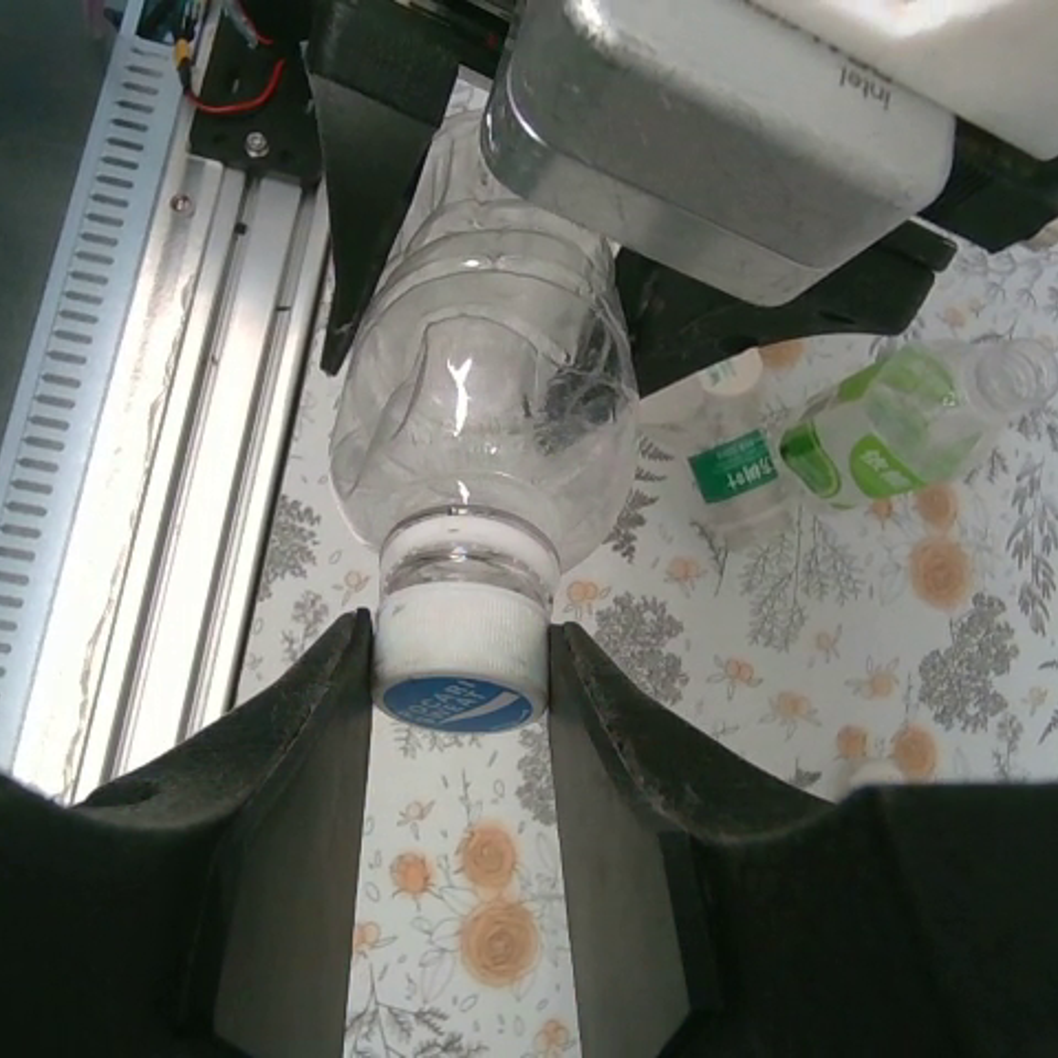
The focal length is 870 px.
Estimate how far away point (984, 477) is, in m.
0.522
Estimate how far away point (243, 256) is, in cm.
45.8
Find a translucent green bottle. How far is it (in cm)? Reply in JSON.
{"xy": [898, 428], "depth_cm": 39.0}
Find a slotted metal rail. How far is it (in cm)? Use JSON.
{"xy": [137, 441], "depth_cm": 43.0}
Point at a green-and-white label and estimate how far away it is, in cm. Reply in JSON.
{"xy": [741, 463], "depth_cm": 44.2}
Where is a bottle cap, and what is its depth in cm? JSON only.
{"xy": [459, 657], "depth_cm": 13.2}
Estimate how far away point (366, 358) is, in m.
0.169
